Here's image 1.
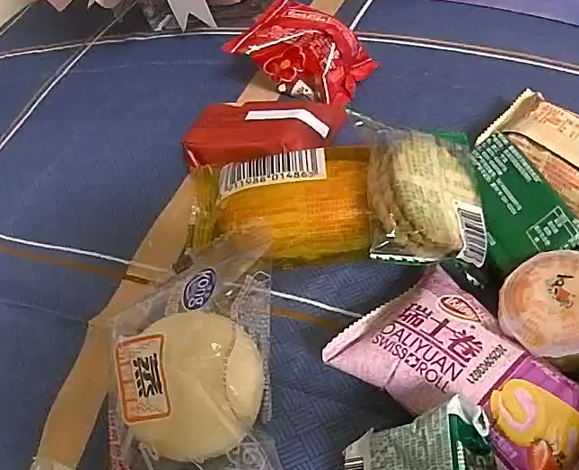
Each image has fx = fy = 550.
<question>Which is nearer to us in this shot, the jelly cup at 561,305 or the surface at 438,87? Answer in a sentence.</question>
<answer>I'd say the jelly cup at 561,305.</answer>
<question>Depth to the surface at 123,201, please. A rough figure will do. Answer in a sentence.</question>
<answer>I'd say 13 inches.</answer>
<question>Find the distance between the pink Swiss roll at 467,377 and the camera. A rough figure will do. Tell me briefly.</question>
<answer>Around 7 inches.</answer>
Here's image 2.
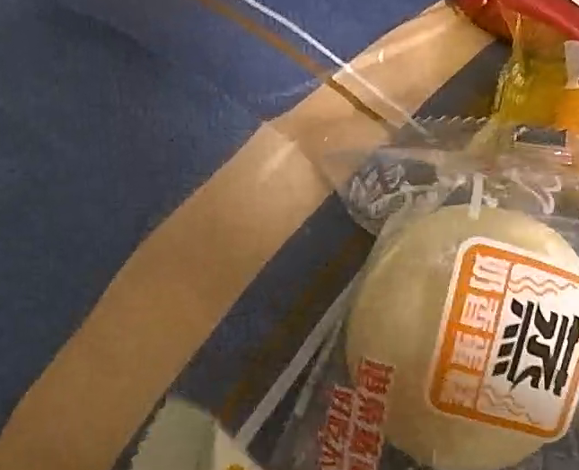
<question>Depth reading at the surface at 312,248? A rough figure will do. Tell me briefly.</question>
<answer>About 5 inches from the camera.</answer>
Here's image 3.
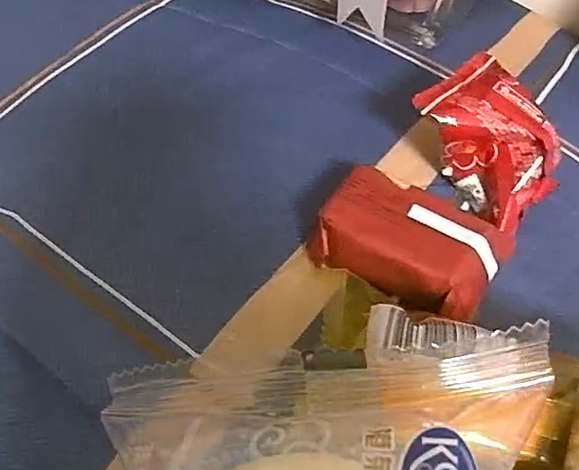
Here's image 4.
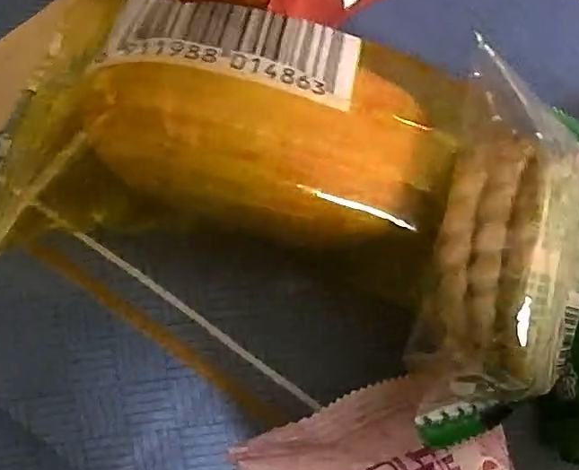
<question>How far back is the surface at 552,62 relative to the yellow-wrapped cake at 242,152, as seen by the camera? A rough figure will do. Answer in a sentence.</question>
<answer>I'd say 3 inches.</answer>
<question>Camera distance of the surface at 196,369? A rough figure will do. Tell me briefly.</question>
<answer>Depth: 5 inches.</answer>
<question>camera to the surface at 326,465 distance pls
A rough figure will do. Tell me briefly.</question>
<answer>4 inches, roughly.</answer>
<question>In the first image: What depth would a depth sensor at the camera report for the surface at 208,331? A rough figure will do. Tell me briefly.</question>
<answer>Maybe 8 inches.</answer>
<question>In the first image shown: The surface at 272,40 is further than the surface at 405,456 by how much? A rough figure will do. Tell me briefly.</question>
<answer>Roughly 6 inches.</answer>
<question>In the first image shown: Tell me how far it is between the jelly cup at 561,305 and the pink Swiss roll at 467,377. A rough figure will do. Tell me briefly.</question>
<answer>2 inches or so.</answer>
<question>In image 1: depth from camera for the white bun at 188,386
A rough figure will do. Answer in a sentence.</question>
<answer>That's 7 inches.</answer>
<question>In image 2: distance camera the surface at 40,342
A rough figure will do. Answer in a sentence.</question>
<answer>It's roughly 5 inches from the lens.</answer>
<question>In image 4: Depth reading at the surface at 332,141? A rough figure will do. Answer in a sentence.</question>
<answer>That's 4 inches.</answer>
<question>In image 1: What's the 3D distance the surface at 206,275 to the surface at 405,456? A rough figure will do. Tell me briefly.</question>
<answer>About 4 inches, straight-line.</answer>
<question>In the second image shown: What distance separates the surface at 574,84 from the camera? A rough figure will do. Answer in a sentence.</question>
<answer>The depth is 5 inches.</answer>
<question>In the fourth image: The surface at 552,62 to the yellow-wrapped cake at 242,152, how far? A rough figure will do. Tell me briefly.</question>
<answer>~6 inches</answer>
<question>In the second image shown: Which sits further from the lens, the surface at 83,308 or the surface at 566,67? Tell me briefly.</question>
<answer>Farther: the surface at 566,67</answer>
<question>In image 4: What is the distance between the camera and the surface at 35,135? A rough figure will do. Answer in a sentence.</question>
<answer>The camera is 4 inches from the surface at 35,135.</answer>
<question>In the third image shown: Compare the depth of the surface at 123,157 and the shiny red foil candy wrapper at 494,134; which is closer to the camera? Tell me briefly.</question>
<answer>Closer: the shiny red foil candy wrapper at 494,134</answer>
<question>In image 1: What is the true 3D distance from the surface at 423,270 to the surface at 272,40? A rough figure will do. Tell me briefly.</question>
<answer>6 inches or so.</answer>
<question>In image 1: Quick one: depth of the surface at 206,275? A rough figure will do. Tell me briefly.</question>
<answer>About 8 inches.</answer>
